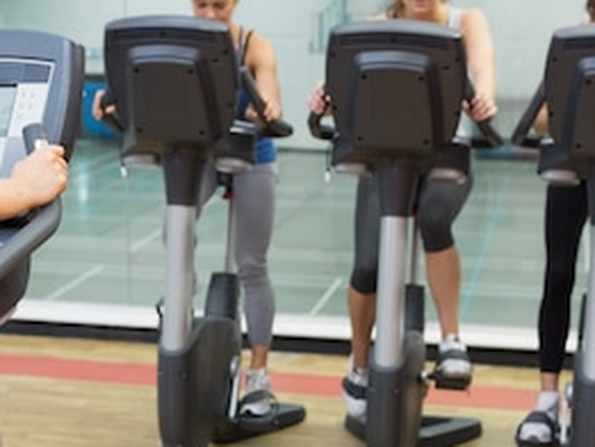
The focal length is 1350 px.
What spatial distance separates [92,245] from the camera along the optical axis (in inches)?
266

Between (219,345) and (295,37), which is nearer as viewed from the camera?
(219,345)

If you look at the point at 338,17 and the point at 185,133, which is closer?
the point at 185,133

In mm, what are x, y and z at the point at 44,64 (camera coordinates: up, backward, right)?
(286, -2451, -457)

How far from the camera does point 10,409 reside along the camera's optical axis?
490 centimetres

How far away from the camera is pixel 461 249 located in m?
6.45

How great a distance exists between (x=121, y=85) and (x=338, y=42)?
25.3 inches

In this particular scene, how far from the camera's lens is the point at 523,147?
12.5 feet

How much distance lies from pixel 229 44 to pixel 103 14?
2.49 meters

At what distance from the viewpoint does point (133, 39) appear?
146 inches

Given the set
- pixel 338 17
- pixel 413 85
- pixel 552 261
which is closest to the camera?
pixel 413 85

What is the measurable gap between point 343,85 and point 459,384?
1.14 m

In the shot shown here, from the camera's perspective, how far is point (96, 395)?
16.7ft

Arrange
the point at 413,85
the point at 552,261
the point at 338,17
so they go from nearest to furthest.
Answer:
the point at 413,85 → the point at 552,261 → the point at 338,17

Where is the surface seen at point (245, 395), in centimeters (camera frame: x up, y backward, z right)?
(-59, -461, -18)

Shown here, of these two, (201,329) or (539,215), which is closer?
(201,329)

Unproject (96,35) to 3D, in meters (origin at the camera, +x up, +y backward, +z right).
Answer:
(0.83, -6.04, -0.89)

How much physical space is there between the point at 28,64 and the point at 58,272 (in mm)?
4107

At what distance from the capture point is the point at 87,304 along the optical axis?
6.09 meters

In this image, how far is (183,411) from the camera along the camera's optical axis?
4.00 metres

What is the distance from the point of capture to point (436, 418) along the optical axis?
4.66m

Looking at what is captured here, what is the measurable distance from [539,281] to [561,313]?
195 centimetres

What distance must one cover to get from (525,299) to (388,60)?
2.75 m
